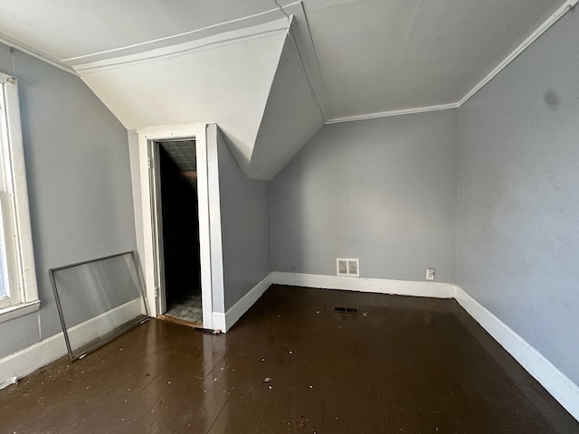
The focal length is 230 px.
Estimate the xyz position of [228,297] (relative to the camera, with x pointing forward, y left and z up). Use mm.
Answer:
(2109, 560, -734)

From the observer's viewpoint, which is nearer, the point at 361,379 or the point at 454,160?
the point at 361,379

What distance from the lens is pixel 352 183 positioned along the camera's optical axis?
2.84 m

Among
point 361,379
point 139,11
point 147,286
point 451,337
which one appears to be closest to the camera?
point 139,11

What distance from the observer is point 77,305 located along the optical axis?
1.81 metres

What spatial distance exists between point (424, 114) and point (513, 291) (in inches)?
75.8

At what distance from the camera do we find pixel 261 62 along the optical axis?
1.45 metres

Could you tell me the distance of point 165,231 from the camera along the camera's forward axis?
273cm

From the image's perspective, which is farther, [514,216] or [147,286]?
[147,286]

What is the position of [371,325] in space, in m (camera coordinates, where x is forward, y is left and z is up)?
(2.15, -0.77, -1.01)

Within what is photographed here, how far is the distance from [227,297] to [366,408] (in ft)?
4.36

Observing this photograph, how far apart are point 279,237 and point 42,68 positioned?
2562 millimetres

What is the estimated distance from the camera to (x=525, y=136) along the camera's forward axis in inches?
61.8

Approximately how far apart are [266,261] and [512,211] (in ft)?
7.98

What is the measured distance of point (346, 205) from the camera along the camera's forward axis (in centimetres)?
287

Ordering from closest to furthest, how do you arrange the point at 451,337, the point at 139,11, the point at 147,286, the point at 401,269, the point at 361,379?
1. the point at 139,11
2. the point at 361,379
3. the point at 451,337
4. the point at 147,286
5. the point at 401,269

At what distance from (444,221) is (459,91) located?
1.31m

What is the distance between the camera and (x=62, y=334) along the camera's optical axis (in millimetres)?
1727

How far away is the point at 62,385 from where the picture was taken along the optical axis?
1.46m

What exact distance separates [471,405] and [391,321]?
907mm

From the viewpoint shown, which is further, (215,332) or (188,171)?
(188,171)

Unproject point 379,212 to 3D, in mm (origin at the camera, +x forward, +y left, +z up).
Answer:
(2775, -1086, 49)

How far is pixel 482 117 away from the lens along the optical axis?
6.76 ft
